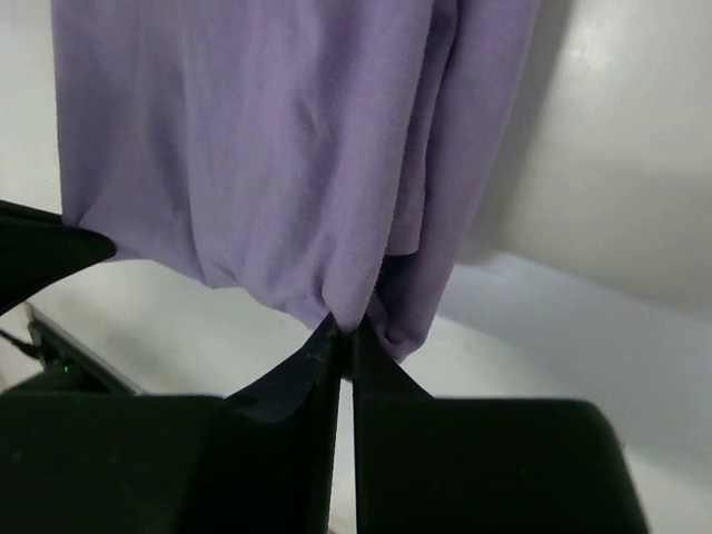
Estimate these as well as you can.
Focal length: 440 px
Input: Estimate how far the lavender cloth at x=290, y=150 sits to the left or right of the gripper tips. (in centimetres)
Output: Left: 1.9 cm.
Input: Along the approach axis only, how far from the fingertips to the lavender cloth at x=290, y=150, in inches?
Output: 1.6 in.
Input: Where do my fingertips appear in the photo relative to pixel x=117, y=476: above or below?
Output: Above.
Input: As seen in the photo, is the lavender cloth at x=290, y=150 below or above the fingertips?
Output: Above.
